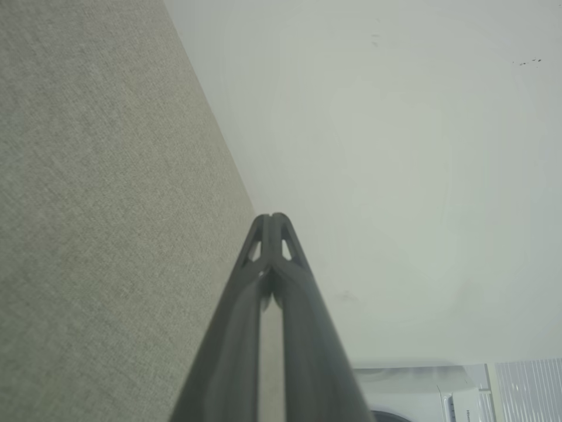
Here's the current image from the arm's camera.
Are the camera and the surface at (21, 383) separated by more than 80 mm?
Yes.
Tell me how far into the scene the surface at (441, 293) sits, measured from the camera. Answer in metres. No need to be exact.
0.90 m.
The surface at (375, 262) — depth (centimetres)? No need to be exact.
82 cm.
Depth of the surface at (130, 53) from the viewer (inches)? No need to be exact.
9 in.
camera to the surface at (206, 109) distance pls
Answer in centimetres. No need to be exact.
37 cm.
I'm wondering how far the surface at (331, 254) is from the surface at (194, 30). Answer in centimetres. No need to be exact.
61 cm.
